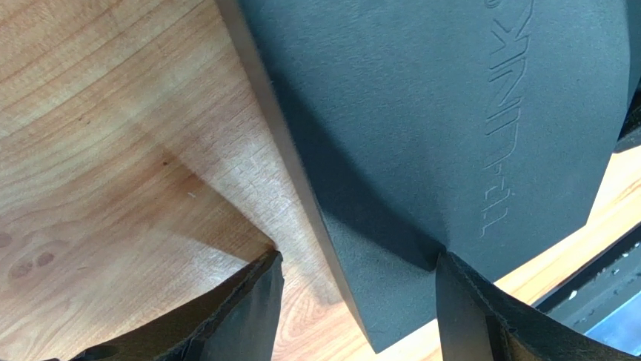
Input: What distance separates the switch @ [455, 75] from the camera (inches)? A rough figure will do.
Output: 4 in
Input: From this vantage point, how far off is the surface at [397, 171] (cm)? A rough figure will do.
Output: 11 cm
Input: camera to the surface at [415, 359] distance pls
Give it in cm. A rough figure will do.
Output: 27 cm
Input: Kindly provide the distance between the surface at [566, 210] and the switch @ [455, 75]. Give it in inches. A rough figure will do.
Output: 4 in
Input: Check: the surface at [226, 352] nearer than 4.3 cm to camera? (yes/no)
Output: No
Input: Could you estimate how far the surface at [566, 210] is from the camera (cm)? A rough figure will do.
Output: 16 cm
